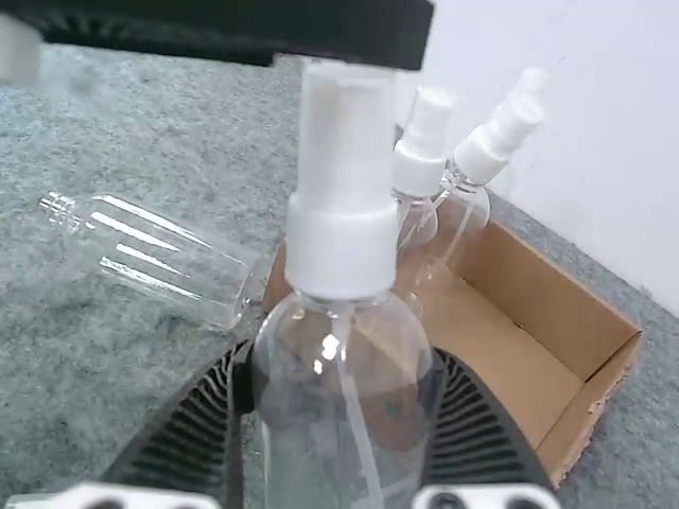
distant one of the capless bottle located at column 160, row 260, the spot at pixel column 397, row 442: The capless bottle located at column 160, row 260
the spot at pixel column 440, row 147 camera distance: 8 inches
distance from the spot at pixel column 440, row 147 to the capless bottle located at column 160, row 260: 7 inches
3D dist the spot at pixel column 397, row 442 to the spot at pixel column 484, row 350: 9 inches
